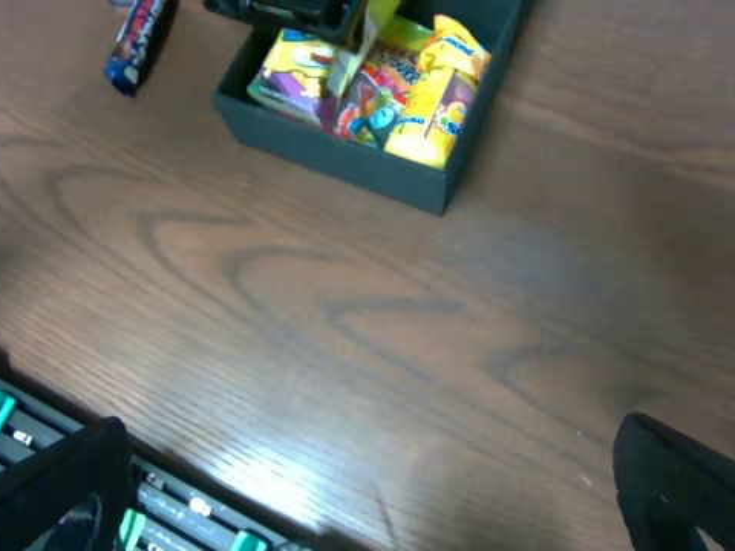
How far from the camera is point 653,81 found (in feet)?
1.45

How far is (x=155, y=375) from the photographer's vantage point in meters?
0.41

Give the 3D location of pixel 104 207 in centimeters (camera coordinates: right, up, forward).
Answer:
(-24.4, 6.3, 45.8)

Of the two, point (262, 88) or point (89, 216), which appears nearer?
point (262, 88)

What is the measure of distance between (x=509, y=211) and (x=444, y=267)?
73mm

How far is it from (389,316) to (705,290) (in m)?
0.25

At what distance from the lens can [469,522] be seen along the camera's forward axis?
0.36 metres

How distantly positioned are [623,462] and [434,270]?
324 millimetres

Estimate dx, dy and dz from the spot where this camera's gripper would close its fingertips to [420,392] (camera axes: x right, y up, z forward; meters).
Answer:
(0.042, -0.057, 0.292)

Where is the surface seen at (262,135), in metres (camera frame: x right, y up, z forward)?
(-0.089, 0.119, 0.422)

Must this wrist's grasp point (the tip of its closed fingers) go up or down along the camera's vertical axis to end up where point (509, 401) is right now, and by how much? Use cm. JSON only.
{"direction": "down", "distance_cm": 6.2}

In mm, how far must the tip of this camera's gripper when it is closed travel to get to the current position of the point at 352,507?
306

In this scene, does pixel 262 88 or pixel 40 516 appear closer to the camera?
pixel 40 516

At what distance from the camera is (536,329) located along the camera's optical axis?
15.43 inches

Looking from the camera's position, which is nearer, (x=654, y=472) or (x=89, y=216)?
(x=654, y=472)

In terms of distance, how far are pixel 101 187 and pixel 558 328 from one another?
42.6cm

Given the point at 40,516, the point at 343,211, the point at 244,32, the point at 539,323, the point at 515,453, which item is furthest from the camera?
the point at 244,32

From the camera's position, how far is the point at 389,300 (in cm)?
40.9

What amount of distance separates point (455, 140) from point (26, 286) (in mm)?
396

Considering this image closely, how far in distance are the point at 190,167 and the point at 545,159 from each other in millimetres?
321

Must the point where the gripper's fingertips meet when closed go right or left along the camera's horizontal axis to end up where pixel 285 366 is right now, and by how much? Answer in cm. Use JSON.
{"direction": "left", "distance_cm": 6.5}

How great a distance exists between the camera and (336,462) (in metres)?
0.38

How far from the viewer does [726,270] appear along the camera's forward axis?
1.282 feet

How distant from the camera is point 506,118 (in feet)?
1.46

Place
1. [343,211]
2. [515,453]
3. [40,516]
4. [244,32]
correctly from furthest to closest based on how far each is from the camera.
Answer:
[244,32] > [343,211] > [515,453] > [40,516]

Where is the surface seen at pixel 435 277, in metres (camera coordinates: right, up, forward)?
(0.056, -0.002, 0.411)

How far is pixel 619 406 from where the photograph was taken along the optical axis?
371 millimetres
